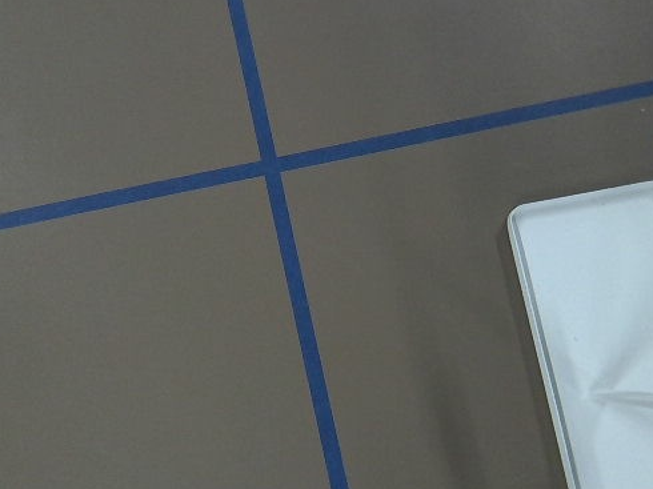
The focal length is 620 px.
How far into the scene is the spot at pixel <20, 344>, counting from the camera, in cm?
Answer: Roughly 36.9 cm from the viewpoint.
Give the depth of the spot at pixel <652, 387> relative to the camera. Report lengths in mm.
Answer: 373 mm or so.
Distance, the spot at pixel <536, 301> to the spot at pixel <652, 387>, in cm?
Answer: 8.5 cm
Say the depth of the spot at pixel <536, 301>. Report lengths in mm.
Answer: Roughly 380 mm from the viewpoint.
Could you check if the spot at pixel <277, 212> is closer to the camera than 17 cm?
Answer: nope
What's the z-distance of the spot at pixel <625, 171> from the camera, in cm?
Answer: 39.8 cm from the camera.
